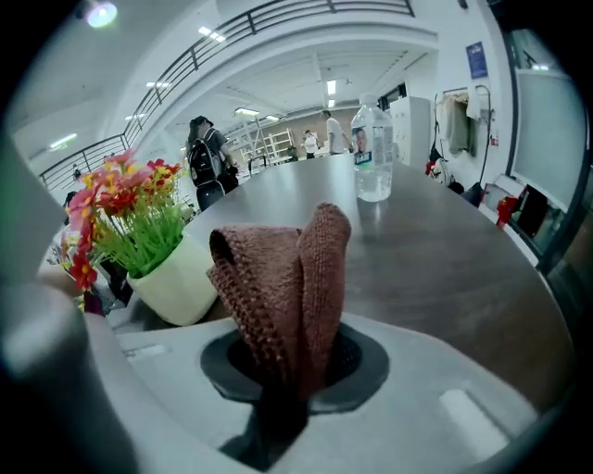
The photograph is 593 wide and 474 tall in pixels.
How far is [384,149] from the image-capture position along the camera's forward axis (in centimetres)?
19.8

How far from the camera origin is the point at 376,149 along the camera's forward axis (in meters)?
0.200

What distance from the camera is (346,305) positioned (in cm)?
12.3

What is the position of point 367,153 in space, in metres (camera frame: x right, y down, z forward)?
(0.121, -0.152, 0.211)

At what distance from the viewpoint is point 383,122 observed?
0.174 m

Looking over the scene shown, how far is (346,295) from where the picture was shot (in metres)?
0.131

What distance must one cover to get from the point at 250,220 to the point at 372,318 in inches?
11.86

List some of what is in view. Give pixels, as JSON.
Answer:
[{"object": "cloth", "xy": [282, 296]}, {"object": "people", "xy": [205, 163]}]

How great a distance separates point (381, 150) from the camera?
200 mm

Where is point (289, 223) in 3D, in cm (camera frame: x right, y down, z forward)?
(-1.8, -3.0, 27.0)

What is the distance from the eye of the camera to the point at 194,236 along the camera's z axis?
328 millimetres

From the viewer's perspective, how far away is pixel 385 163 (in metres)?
0.213
